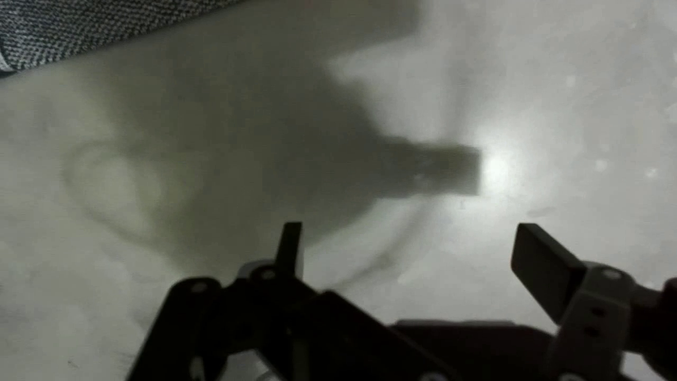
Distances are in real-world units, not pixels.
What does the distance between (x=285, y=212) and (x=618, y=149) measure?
0.691 ft

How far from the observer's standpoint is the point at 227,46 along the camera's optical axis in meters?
0.243

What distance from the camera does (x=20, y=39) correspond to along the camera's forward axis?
0.238 m

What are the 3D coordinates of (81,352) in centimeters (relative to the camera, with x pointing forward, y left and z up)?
(31.6, 20.9, -13.0)

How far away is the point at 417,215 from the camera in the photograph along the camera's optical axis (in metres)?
0.257

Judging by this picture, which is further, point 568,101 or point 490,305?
point 490,305

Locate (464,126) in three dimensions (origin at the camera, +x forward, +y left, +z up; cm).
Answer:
(24.0, -7.8, 4.1)

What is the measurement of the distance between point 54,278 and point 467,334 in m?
0.326

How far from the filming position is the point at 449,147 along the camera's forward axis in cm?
24.4

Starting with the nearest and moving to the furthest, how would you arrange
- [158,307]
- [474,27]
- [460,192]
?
1. [474,27]
2. [460,192]
3. [158,307]

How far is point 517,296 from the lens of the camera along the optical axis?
0.865 ft

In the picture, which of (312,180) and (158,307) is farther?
(158,307)

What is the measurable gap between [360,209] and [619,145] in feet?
0.529

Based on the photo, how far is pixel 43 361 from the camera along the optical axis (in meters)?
0.323

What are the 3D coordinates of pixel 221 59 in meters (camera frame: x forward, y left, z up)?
(0.245, 0.074, 0.084)

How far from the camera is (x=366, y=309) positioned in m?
0.279

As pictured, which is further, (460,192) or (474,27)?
(460,192)

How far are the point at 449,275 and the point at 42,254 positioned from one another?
0.303 meters

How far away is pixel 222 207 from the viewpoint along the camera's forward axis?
27.0 cm

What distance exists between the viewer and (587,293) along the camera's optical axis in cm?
9.9

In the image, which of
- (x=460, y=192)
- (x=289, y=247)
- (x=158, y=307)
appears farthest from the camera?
(x=158, y=307)

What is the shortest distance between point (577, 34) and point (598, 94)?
0.122ft

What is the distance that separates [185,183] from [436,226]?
17.4cm
